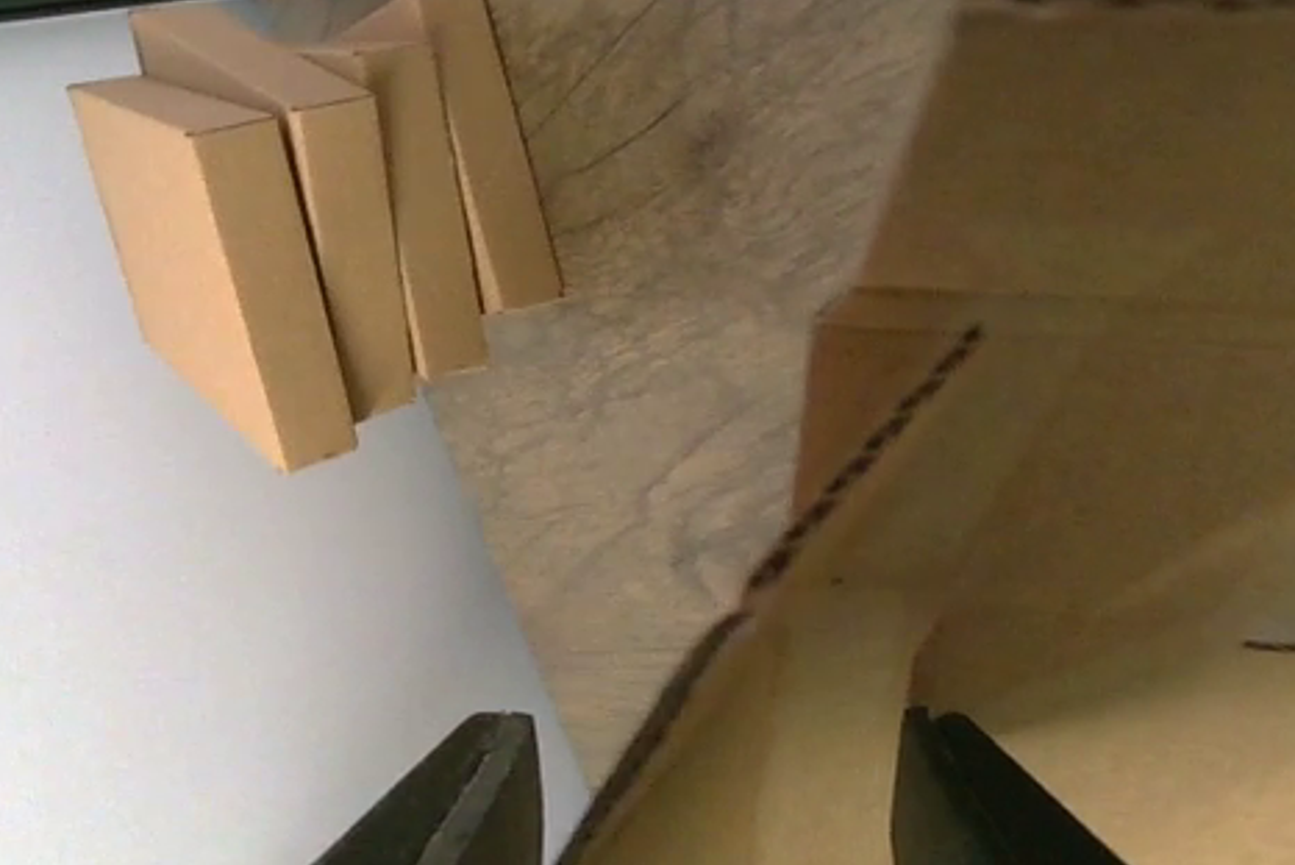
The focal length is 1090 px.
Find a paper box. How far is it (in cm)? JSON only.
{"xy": [401, 73], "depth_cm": 41.0}
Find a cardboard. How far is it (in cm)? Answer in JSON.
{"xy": [190, 171], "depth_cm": 37.3}
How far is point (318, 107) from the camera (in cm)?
38.1
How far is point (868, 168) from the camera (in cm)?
30.7
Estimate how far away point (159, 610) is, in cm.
60.7
